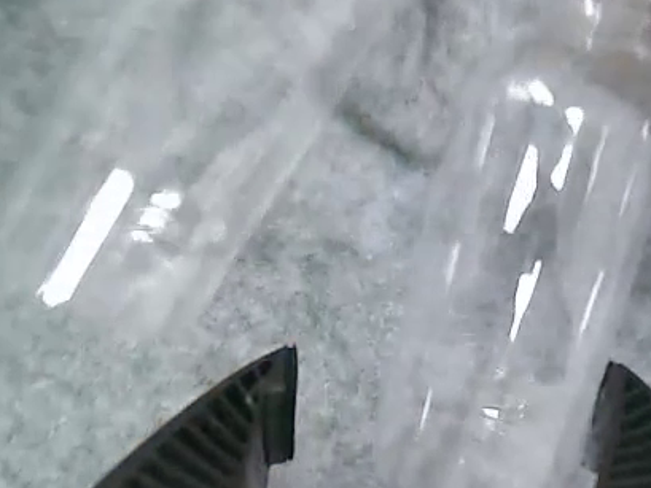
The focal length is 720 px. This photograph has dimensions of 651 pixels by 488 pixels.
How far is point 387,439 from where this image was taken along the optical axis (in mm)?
180

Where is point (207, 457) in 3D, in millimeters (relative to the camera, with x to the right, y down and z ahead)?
(-17, 31, 105)

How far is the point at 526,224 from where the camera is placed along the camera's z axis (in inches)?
6.23

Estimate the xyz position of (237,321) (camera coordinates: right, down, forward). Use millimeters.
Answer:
(-21, 19, 173)

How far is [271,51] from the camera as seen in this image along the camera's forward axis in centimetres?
15.4

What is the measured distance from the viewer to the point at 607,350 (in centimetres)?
16.8

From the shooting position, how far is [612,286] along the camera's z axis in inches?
6.37

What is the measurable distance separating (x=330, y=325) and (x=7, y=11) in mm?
96

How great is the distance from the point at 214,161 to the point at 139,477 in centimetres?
8.1

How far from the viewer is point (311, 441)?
0.598 ft

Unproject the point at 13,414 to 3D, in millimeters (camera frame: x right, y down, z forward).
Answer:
(-78, 43, 186)

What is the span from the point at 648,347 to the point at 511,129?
6.4 cm

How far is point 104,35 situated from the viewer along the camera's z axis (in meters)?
0.156

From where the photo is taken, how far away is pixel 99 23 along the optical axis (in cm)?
15.5

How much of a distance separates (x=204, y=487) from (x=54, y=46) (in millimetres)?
103

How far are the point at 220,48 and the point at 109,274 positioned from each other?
0.059m

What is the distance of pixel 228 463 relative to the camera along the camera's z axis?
0.105 m

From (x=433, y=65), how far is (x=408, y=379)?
74 mm
